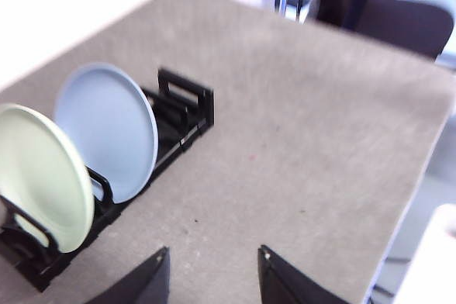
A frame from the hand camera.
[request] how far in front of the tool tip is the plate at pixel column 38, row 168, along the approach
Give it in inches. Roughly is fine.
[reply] about 13 inches
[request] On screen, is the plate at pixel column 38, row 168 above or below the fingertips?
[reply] above
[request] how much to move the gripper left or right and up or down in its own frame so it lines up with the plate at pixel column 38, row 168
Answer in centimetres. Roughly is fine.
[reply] left: 24 centimetres / down: 7 centimetres
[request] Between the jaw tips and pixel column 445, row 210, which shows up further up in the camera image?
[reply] pixel column 445, row 210
